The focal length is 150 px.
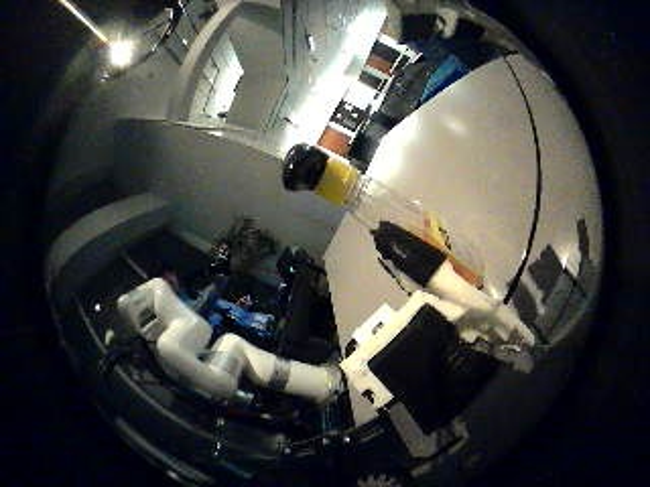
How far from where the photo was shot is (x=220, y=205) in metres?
1.957

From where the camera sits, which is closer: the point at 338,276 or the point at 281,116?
the point at 338,276

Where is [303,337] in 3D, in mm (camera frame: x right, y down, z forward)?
(-74, 365, 511)

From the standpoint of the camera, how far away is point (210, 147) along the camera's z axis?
157.5 centimetres

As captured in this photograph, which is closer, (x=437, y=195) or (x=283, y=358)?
(x=437, y=195)

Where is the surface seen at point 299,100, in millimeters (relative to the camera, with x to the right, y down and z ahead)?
(-730, -4269, 3622)

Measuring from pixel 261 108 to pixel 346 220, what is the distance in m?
4.369

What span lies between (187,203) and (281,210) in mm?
1655

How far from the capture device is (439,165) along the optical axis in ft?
0.851

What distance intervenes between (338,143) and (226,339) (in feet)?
18.483

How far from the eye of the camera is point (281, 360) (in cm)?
33.6

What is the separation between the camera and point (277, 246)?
7.314ft

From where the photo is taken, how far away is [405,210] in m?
0.102

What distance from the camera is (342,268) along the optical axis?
0.577 m

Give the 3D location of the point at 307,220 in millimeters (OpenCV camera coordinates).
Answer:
(-210, -264, 2034)

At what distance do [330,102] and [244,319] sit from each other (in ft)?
18.660

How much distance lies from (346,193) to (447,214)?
211mm

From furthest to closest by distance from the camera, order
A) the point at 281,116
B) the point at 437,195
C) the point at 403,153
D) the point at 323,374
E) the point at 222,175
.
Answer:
the point at 281,116, the point at 222,175, the point at 403,153, the point at 323,374, the point at 437,195

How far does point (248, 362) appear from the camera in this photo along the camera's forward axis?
0.930 ft

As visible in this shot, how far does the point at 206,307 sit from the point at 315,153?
1.022 m

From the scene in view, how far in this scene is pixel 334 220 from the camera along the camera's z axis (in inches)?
79.68

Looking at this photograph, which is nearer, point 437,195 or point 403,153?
point 437,195

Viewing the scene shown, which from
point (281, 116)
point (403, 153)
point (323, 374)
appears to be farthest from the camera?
point (281, 116)
